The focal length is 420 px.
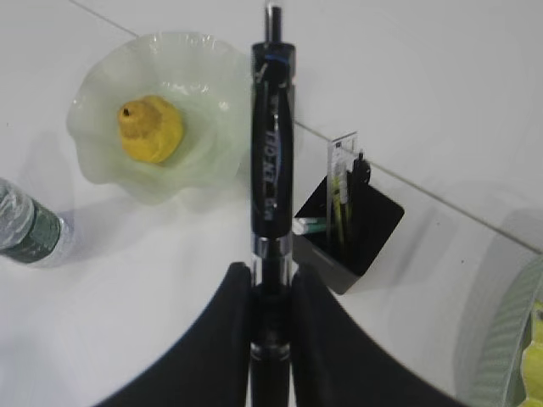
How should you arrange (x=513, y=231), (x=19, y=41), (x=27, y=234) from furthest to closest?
(x=19, y=41) > (x=513, y=231) > (x=27, y=234)

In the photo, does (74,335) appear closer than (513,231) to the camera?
Yes

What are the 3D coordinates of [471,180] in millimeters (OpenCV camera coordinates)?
(227, -8, 480)

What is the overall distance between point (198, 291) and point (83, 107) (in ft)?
0.79

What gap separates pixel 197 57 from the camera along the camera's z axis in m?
0.51

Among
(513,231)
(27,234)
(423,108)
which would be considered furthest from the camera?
(423,108)

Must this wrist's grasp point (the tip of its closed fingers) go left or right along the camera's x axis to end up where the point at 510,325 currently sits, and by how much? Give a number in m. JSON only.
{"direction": "right", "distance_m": 0.203}

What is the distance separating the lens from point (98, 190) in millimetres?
482

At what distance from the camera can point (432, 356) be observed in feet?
1.34

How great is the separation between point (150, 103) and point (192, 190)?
106 mm

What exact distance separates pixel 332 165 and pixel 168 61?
0.893 feet

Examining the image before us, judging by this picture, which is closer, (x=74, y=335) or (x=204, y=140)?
(x=74, y=335)

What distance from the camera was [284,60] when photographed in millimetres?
98

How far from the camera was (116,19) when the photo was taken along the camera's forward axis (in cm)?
58.0

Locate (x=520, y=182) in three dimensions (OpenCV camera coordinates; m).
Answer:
(0.282, -0.005, 0.478)

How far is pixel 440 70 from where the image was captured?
21.19 inches

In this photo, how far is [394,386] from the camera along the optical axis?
6.3cm

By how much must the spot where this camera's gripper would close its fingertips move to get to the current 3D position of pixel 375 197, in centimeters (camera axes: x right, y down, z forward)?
(9.2, -1.6, 24.9)

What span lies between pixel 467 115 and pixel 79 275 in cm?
48.3

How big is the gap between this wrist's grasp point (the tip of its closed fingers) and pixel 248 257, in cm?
33.3

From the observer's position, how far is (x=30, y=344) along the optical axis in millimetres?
418

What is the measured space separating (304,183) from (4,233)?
29.7cm

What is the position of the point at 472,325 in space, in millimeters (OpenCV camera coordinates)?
(199, 138, 420)

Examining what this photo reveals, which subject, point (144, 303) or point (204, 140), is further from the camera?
point (204, 140)

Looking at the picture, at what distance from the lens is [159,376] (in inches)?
2.66

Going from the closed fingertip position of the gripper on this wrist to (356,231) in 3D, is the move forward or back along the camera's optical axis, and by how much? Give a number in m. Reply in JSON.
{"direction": "forward", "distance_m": 0.266}

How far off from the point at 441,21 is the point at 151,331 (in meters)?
0.53
